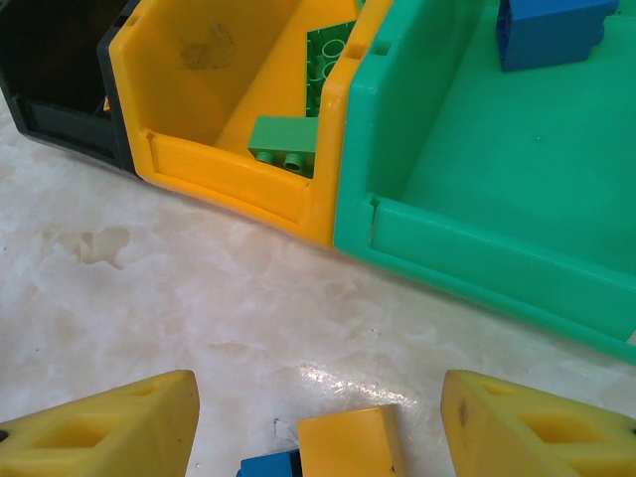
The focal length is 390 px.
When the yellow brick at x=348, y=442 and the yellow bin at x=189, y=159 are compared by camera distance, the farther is the yellow bin.
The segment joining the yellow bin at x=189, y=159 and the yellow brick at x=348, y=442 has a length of 14.2 centimetres.
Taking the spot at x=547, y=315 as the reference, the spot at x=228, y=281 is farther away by 7.9 centimetres.
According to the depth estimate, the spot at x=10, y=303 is 24.9 centimetres from the camera.
